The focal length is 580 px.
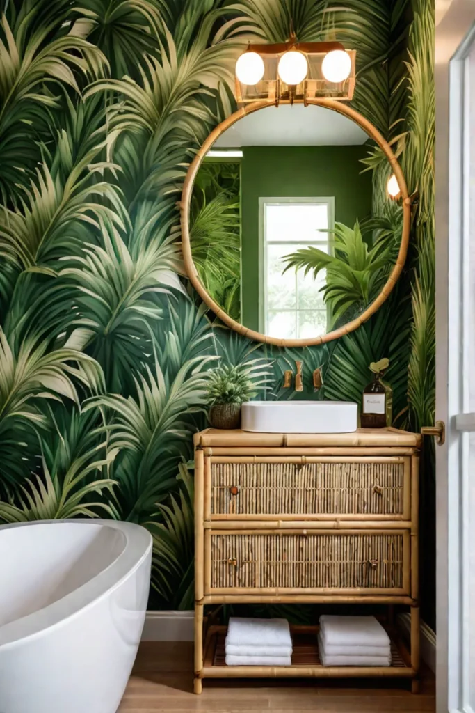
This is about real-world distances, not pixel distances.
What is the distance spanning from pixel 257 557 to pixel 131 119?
1.85 meters

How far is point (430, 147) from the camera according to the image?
2.19 m

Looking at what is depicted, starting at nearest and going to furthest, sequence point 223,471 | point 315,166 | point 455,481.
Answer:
point 455,481, point 223,471, point 315,166

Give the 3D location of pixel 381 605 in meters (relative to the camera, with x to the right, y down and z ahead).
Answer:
(0.60, 1.04, 2.44)

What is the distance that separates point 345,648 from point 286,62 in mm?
2165

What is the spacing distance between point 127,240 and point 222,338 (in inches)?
22.9

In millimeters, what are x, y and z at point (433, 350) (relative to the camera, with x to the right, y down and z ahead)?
(726, -22, 2160)

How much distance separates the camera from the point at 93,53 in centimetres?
249

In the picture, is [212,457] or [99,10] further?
[99,10]

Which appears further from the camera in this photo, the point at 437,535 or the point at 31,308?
the point at 31,308

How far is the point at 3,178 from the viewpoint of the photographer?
252 cm

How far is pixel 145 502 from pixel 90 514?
0.79 feet

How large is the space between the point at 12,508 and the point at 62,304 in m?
0.90

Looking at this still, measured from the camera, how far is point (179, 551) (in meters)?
2.47

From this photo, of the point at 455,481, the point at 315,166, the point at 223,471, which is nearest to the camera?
the point at 455,481

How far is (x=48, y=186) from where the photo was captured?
8.21 feet

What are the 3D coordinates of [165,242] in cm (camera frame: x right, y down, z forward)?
(-31, -48, 249)

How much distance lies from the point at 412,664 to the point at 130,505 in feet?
4.07

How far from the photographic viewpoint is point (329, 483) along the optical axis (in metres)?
2.03

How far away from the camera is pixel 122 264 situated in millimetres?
2492

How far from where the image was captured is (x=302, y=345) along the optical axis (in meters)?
2.46

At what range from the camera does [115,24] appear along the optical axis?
2490mm

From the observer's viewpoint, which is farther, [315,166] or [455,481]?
[315,166]
